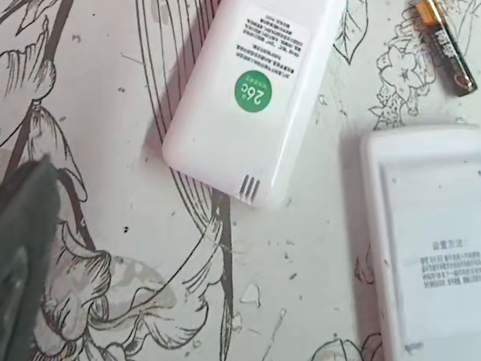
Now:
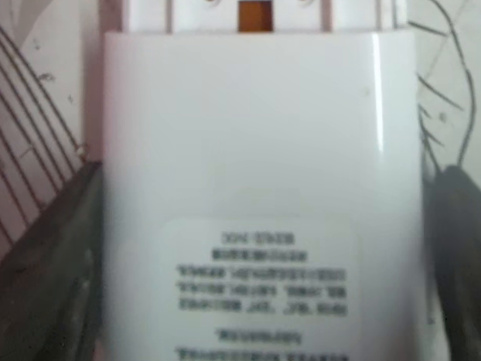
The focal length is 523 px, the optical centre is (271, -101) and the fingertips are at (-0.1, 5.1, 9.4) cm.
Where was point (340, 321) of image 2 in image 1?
[295, 58]
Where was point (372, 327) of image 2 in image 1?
[305, 64]
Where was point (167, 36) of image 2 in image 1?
out of view
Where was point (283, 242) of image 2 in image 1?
[285, 26]
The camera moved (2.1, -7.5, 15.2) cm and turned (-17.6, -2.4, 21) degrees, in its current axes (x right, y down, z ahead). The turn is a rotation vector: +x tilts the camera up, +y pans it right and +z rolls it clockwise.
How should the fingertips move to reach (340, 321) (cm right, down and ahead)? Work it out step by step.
Match in image 1: (295, 58)
Lens distortion: small
Without the rotation = (295, 58) rotated by (17.6, 2.4, -21) degrees = (340, -126)
Parallax in y = -126 - 321 = -447 px
Pixels from centre = -126 - (-101) = -25 px
Depth = (focal length · move down - pixels from centre · move ahead) / parallax = (523 · (-7.5) - (-25) · 15.2) / (-447) = (-3922.5 - (-380)) / (-447) = -3542.5 / (-447) = 7.9 cm
Right of the camera ≈ 1.1 cm
Down from the camera ≈ 6.0 cm
Offset = (right, down, depth) - fingertips = (1.1, 6.0, 7.9) - (-0.1, 5.1, 9.4) = (1.2, 0.9, -1.5) cm
Would closing now pinch that exact spot? yes
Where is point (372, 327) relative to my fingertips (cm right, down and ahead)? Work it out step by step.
Match in image 1: (305, 64)
Lens distortion: small
Without the rotation = (305, 64) rotated by (17.6, 2.4, -21) degrees = (351, -124)
Parallax in y = -124 - 327 = -451 px
Pixels from centre = -124 - (-101) = -23 px
Depth = (focal length · move down - pixels from centre · move ahead) / parallax = (523 · (-7.5) - (-23) · 15.2) / (-451) = (-3922.5 - (-349.6)) / (-451) = -3572.9 / (-451) = 7.9 cm
Right of the camera ≈ 1.6 cm
Down from the camera ≈ 6.1 cm
Offset = (right, down, depth) - fingertips = (1.6, 6.1, 7.9) - (-0.1, 5.1, 9.4) = (1.7, 1.0, -1.5) cm
Would closing now pinch that exact spot? yes
